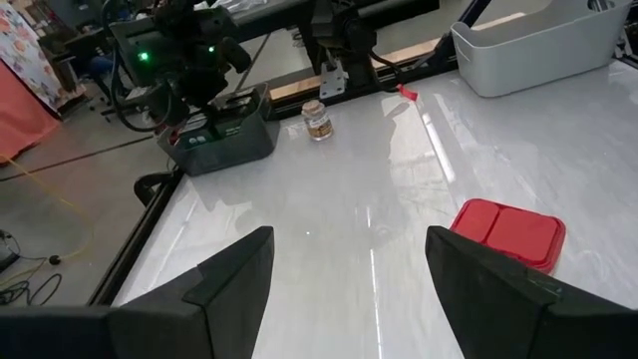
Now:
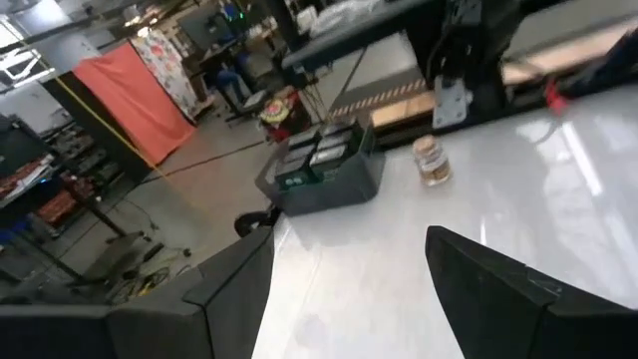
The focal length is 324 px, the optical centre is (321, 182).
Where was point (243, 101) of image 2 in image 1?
[125, 93]
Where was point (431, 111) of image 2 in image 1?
[318, 87]
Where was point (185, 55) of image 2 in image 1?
[42, 34]
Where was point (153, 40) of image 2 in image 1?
out of view
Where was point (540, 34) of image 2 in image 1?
[399, 37]
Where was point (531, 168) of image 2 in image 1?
[388, 124]
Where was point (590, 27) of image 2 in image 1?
[430, 35]
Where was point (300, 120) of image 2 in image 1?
hidden
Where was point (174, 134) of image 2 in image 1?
[30, 127]
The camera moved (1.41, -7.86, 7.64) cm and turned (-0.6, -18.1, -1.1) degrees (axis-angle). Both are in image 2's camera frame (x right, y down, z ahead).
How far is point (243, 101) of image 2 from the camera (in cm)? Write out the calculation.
Match in image 1: (125, 93)
Lens distortion: small
Corrected for the turn = (125, 93) rotated by (0.6, 18.1, 1.1) degrees = (247, 98)
Disparity in x = 247 - 243 = 4 px, too small to triangulate
Estimated depth ~ 486.3 cm
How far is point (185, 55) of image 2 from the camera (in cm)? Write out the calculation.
Match in image 1: (42, 34)
Lens distortion: small
Corrected for the turn = (42, 34) rotated by (0.6, 18.1, 1.1) degrees = (187, 53)
Disparity in x = 187 - 185 = 2 px, too small to triangulate
Estimated depth ~ 546.5 cm
